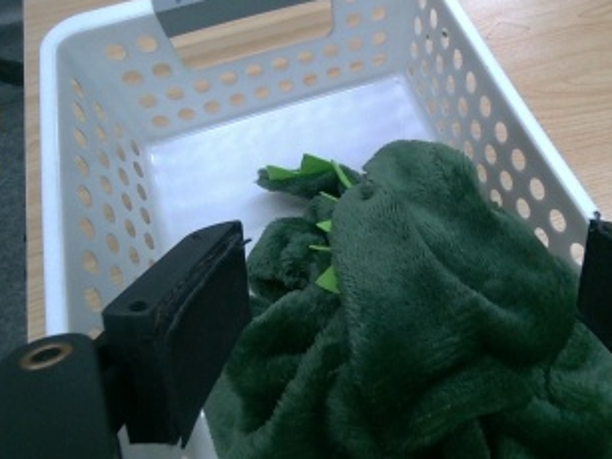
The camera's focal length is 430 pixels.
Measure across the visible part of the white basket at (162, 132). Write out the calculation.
Real size ≈ 17.2 cm
Edge pixels: (43, 174), (525, 106)
Size in the image = √((525 − 43)² + (174 − 106)²) = 487 px
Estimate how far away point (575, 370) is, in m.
0.135
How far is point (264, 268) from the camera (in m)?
0.172
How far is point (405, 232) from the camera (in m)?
0.128
